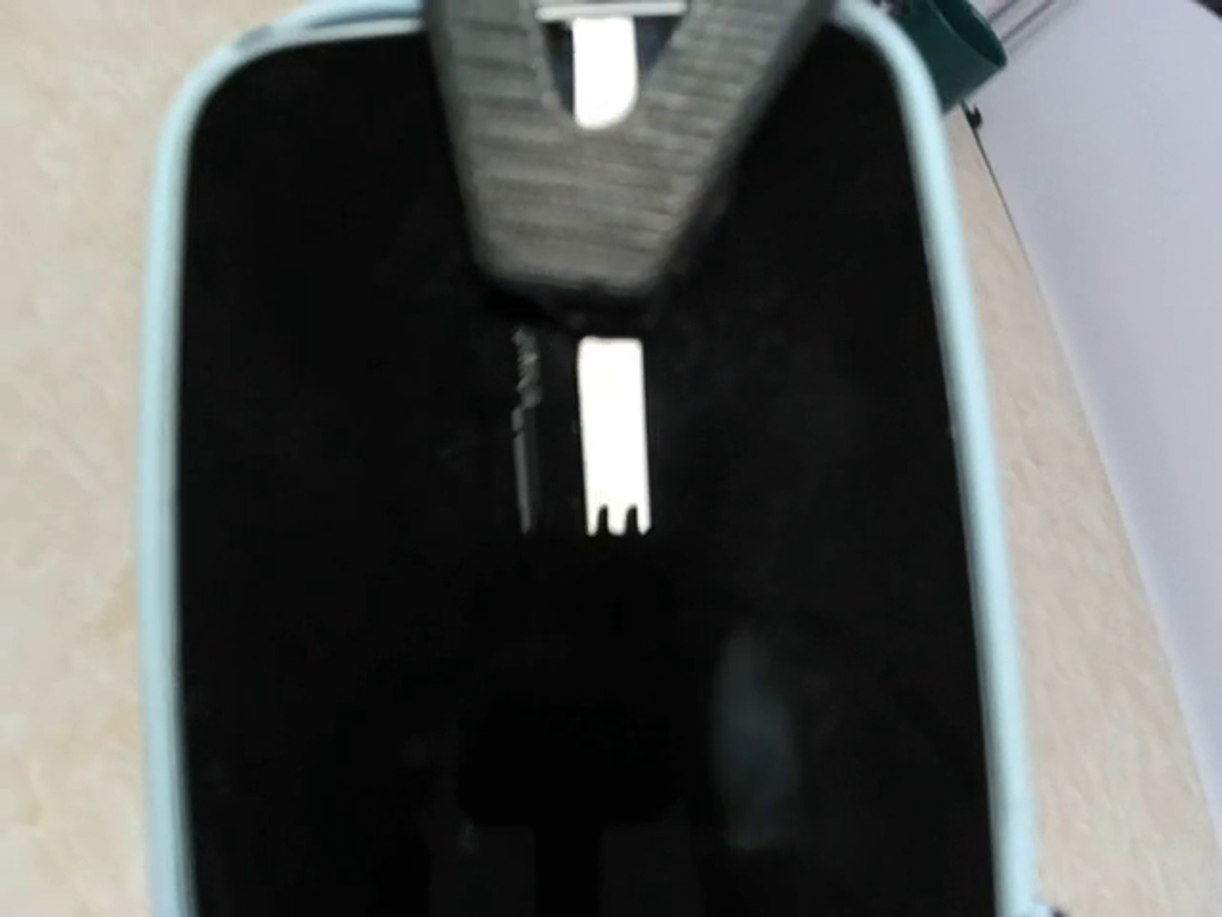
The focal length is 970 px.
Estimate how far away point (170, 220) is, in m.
0.08
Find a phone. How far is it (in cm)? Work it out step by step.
Location: (417, 707)
Endpoints: (142, 459), (970, 459)
Span in the image = 970 - 142 = 828 px
True span: about 7.0 cm
Distance = focal length * true span / span in the image = 970 * 7.0 / 828 = 8.2 cm
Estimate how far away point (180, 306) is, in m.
0.08
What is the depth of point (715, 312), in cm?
8.2
